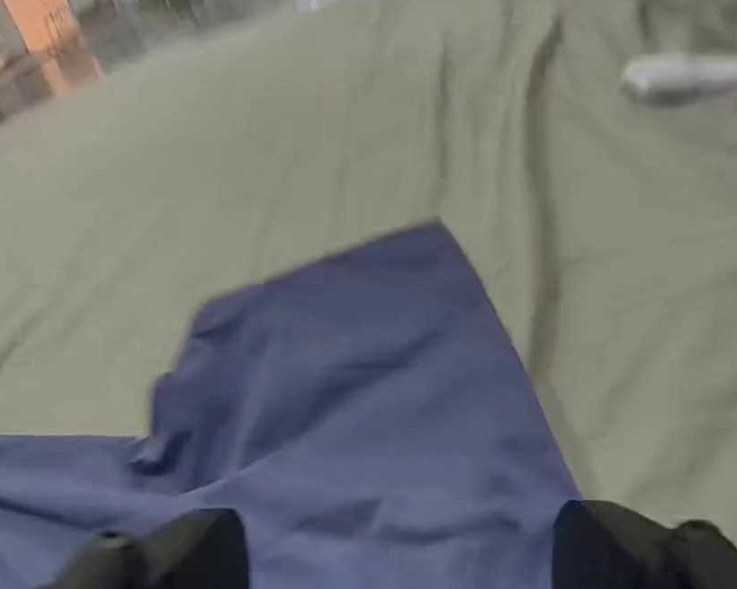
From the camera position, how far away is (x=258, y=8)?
3058 millimetres

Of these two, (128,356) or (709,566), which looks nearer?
(709,566)

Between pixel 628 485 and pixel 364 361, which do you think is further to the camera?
pixel 364 361

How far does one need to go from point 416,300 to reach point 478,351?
0.05m

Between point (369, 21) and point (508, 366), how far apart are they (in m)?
0.61

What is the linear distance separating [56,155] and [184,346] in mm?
551

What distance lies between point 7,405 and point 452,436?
327 mm

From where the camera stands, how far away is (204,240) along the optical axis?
0.39m

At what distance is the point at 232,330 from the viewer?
0.994 ft

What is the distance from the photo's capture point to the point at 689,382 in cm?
20.8

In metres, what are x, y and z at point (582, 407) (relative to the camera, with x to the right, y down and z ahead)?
(0.097, 0.053, 0.217)

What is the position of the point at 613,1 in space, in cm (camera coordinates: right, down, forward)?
(30.4, -37.3, 52.8)

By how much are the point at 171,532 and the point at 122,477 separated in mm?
194

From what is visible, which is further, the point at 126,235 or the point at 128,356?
the point at 126,235

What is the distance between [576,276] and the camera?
26.9 cm

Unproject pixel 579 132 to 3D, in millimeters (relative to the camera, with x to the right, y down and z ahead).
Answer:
(161, -125, 358)

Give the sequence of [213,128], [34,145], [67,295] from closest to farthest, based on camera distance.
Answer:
[67,295]
[213,128]
[34,145]

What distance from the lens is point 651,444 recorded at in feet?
0.64

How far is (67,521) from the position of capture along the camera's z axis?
0.24 meters

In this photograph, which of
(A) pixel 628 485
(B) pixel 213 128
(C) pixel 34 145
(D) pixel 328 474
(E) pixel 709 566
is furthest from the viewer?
(C) pixel 34 145

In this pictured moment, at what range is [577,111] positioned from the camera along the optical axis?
37.8 centimetres

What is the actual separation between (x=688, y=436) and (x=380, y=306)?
0.17 m

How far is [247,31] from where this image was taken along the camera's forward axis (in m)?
0.81
